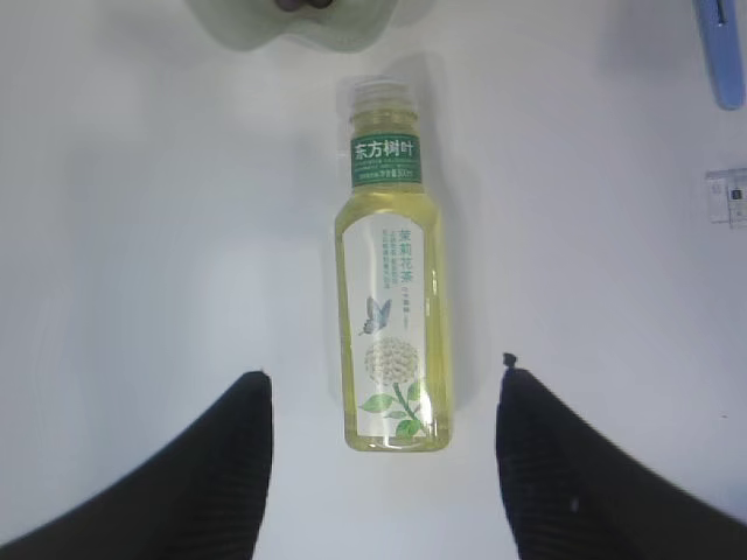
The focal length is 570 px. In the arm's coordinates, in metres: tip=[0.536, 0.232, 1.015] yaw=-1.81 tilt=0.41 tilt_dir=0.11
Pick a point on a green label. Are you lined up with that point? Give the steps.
Green label: at (385, 158)
Where the gripper would land: (431, 324)
Error right in the picture ≈ -0.026 m
Error up in the picture ≈ 0.091 m
Picture right, in the arm's axes = (cos(yaw), sin(yaw)) = (cos(-1.81), sin(-1.81)) = (-0.237, -0.972)
Picture up, in the arm's axes = (-sin(yaw), cos(yaw)) = (0.972, -0.237)
Move = error right × picture right + error up × picture up = -0.026 × (-0.237, -0.972) + 0.091 × (0.972, -0.237) = (0.095, 0.004) m
Target = tip + move = (0.536, 0.232) + (0.095, 0.004) = (0.631, 0.236) m
Distance to move = √(0.095² + 0.004²) = 0.095 m
Lined up (within 0.02 m)? 0.095 ≥ 0.02, so no
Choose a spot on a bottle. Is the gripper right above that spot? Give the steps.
Bottle: at (388, 226)
Where the gripper would land: (431, 324)
Error right in the picture ≈ -0.024 m
Error up in the picture ≈ 0.052 m
Picture right, in the arm's axes = (cos(yaw), sin(yaw)) = (cos(-1.81), sin(-1.81)) = (-0.237, -0.972)
Picture up, in the arm's axes = (-sin(yaw), cos(yaw)) = (0.972, -0.237)
Move = error right × picture right + error up × picture up = -0.024 × (-0.237, -0.972) + 0.052 × (0.972, -0.237) = (0.056, 0.011) m
Target = tip + move = (0.536, 0.232) + (0.056, 0.011) = (0.592, 0.243) m
Distance to move = √(0.056² + 0.011²) = 0.057 m
Lined up (within 0.02 m)? 0.057 ≥ 0.02, so no
